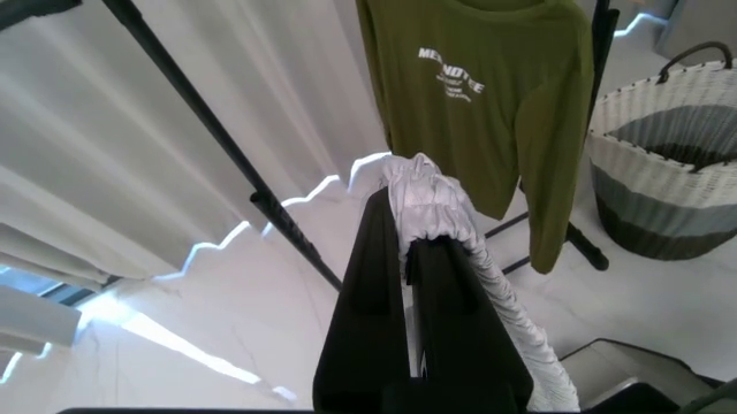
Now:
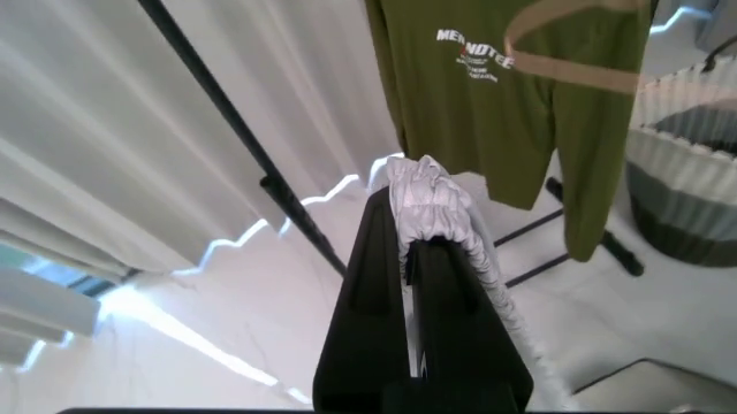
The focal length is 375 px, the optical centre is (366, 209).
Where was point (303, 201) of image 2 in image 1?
[284, 203]
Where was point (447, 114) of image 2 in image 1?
[426, 127]
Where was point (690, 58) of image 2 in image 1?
[649, 61]
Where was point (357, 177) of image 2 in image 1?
[337, 178]
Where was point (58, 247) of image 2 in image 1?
[33, 257]
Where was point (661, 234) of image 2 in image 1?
[623, 231]
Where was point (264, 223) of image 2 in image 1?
[246, 225]
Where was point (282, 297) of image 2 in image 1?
[267, 299]
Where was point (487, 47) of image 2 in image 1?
[461, 71]
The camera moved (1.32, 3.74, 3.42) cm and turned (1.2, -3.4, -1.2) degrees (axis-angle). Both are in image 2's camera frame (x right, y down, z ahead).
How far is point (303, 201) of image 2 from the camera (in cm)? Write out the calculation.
Same point in image 1: (284, 203)
Lens distortion: small
Without the rotation = (284, 203) rotated by (-1.2, 3.4, 1.2) degrees = (307, 209)
Disparity in y = 209 - 201 = 8 px, too small to triangulate
Depth by eye ≈ 163.0 cm
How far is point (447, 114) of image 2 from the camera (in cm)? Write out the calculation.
Same point in image 1: (426, 127)
Lens distortion: small
Without the rotation = (426, 127) rotated by (-1.2, 3.4, 1.2) degrees = (450, 136)
Disparity in y = 136 - 114 = 22 px
Pixels from centre = 136 - 209 = -73 px
Depth = (focal length · move down - pixels from centre · move ahead) / disparity = (375 · 3.74 - (-73) · 3.42) / 22 = (1402.5 - (-249.66)) / 22 = 1652.16 / 22 = 75.1 cm
